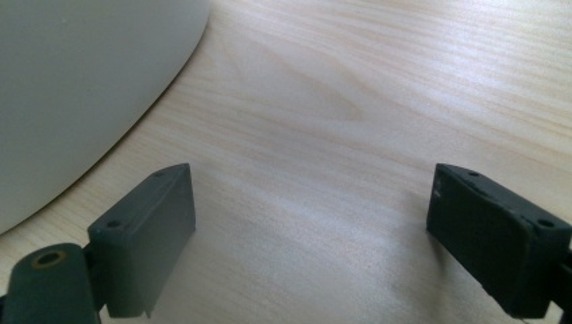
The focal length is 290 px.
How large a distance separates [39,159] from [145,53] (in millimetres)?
54

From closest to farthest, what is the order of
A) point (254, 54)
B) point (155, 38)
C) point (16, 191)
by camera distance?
point (16, 191) → point (155, 38) → point (254, 54)

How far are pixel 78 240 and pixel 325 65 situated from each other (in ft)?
0.417

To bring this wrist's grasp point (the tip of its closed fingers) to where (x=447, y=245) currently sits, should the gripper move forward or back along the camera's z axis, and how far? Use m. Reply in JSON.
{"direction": "back", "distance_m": 0.026}

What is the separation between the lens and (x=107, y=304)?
6.3 cm

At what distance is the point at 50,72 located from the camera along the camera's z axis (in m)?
0.088

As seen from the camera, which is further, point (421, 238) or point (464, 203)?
point (421, 238)

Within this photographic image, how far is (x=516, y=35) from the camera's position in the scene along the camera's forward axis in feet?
0.500

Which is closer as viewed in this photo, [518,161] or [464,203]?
[464,203]

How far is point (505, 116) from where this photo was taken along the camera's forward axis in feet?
0.427

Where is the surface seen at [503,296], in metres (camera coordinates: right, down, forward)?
(0.050, 0.030, 0.066)

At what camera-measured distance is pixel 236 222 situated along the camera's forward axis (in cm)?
10.8

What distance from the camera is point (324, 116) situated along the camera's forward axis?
0.129 metres

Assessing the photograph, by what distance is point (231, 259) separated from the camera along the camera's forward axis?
102 millimetres

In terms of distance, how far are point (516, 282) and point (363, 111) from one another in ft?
0.280

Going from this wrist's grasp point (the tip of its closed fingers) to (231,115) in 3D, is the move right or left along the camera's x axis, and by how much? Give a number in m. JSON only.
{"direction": "left", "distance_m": 0.033}

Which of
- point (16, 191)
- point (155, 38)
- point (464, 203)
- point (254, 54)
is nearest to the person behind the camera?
point (464, 203)

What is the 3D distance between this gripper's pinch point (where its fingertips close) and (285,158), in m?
0.015

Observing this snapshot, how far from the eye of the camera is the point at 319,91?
13.6 centimetres

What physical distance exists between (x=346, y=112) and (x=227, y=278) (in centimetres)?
8.4

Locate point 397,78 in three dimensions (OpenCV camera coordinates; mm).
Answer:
(54, -40, 139)

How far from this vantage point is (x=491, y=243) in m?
0.069

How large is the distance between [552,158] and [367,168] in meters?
0.078

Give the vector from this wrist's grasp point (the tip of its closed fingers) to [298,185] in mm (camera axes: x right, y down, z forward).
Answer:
(-4, 1, 2)

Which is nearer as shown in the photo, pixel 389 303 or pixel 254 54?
pixel 389 303

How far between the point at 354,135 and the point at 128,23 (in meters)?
0.096

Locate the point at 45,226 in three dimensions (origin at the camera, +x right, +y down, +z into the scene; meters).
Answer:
(-0.088, 0.023, 0.107)
